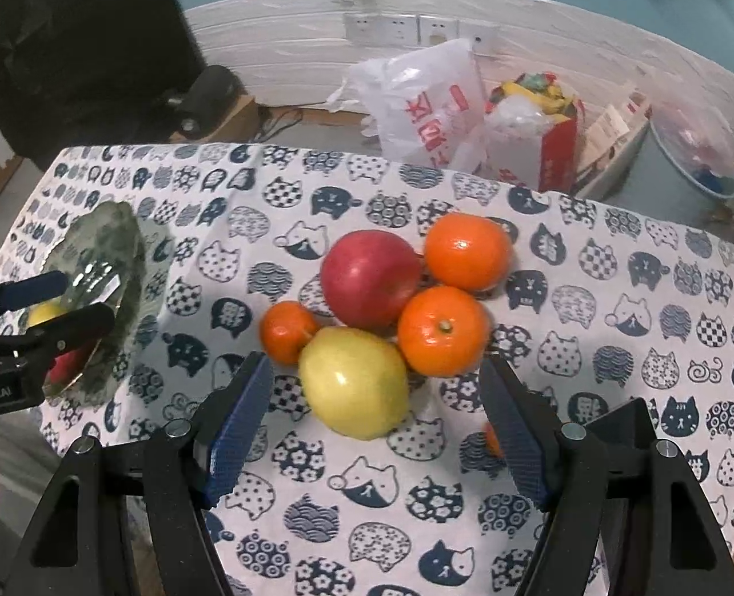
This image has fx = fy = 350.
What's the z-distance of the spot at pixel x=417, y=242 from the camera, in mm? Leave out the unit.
299
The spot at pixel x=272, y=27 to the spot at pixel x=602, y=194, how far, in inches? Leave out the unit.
35.5
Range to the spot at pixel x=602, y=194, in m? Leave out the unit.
0.644
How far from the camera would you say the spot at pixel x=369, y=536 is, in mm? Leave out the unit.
211
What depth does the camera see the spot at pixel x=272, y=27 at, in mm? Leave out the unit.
674
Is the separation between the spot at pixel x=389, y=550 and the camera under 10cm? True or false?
False.
